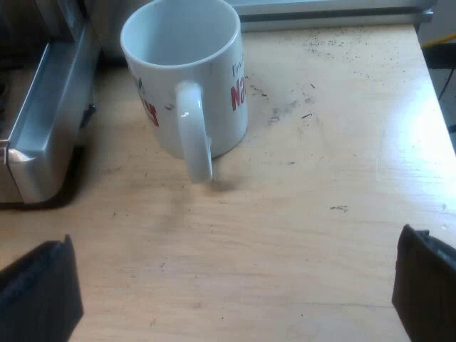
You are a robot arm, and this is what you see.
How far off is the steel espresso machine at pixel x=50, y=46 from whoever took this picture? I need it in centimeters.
35.4 centimeters
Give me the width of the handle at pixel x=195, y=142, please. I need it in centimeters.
1.6 centimeters
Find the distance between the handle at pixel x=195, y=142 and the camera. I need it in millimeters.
272 millimeters
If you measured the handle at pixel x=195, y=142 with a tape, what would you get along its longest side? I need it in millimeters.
67 millimeters
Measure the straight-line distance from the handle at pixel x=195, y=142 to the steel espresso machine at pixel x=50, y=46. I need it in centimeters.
17.1 centimeters
